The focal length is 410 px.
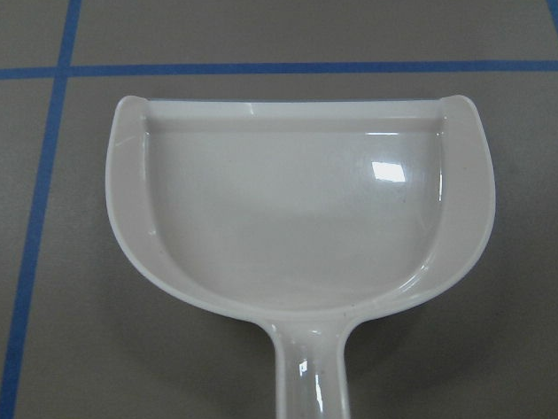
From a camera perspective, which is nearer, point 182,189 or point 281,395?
point 281,395

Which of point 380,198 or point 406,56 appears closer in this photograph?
point 380,198

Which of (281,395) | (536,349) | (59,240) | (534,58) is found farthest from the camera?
(534,58)

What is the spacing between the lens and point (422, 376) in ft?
0.77

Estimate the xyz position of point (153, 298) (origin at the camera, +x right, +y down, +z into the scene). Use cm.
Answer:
(-7.6, 5.4, 25.1)

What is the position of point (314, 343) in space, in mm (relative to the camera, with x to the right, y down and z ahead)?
(18, 66, 204)

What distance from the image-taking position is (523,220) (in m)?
0.27

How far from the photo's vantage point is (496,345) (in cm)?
24.1

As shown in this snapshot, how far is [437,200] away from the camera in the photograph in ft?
0.87

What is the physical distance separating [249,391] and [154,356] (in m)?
0.06

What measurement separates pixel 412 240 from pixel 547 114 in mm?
149

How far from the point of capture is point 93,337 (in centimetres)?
24.4

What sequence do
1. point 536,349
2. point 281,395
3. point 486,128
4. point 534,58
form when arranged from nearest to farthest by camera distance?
point 281,395 < point 536,349 < point 486,128 < point 534,58

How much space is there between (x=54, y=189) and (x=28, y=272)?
0.06m

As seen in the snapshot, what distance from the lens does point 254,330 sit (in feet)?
0.80

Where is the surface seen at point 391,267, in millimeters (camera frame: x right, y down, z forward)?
(69, 35, 252)

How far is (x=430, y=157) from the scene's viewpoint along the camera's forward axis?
278 millimetres

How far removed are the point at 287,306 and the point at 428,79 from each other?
0.20m

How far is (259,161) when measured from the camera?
27.5cm

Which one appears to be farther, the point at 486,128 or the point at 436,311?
the point at 486,128

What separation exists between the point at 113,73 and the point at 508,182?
0.29 metres

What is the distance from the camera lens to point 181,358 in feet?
0.78

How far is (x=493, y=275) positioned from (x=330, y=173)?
120mm
